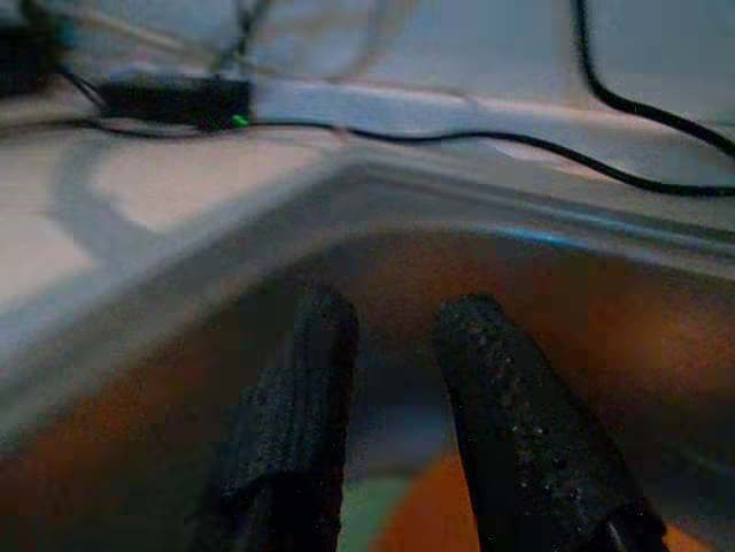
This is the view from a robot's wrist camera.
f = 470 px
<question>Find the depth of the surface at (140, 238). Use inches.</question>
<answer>About 9.0 inches.</answer>
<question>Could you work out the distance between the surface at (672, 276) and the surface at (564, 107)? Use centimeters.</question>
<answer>About 12.9 centimeters.</answer>
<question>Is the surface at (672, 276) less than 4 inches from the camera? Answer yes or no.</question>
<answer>No.</answer>
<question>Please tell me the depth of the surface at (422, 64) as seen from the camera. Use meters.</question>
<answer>About 0.324 meters.</answer>
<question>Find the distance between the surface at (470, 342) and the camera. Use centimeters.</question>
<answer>About 8.3 centimeters.</answer>
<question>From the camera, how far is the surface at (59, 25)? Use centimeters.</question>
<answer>About 46.3 centimeters.</answer>
